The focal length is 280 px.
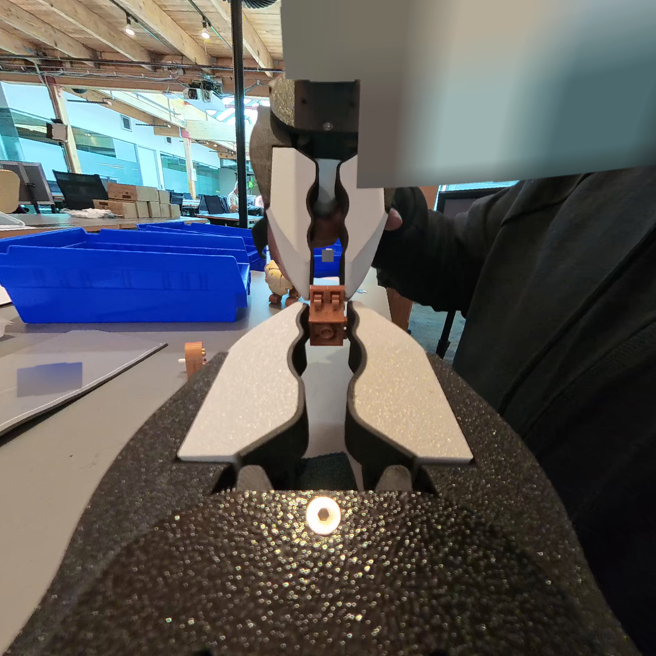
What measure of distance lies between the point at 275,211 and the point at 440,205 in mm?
919

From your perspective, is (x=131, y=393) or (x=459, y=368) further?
(x=459, y=368)

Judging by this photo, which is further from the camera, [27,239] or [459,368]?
[27,239]

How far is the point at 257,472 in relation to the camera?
5.9 centimetres

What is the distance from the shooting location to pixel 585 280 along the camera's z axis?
184 millimetres

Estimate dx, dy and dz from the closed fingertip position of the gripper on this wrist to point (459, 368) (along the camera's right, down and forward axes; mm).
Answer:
(142, 54, 153)

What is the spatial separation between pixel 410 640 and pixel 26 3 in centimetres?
733.1

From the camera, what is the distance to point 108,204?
236.7 centimetres

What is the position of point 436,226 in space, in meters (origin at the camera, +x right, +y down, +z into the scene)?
(0.130, -0.122, 0.329)

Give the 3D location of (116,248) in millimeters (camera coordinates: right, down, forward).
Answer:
(-391, -146, 510)

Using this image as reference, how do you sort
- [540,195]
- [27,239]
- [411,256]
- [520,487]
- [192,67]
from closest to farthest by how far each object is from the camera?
[520,487], [540,195], [411,256], [27,239], [192,67]

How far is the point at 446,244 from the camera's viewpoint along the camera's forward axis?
0.336m

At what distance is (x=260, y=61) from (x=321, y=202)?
20.458 feet

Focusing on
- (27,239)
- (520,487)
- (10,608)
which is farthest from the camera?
(27,239)

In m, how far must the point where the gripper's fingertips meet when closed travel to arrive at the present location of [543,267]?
0.192

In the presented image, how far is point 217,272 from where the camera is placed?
37.6 centimetres

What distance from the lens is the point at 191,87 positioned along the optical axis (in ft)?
16.153

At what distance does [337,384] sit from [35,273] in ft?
1.270

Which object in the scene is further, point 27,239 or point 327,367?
point 27,239

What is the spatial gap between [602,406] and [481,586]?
6.83 inches

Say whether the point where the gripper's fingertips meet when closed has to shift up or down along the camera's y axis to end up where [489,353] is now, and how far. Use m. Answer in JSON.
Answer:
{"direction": "down", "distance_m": 0.034}

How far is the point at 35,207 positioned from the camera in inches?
87.77

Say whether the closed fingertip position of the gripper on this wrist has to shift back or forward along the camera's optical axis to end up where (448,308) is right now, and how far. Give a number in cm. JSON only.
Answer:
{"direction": "forward", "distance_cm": 25.2}

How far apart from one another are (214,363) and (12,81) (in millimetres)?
8669

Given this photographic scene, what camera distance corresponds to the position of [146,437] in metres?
0.066

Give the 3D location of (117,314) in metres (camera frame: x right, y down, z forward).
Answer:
(-0.291, -0.019, 0.381)

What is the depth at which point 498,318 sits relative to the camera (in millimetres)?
257
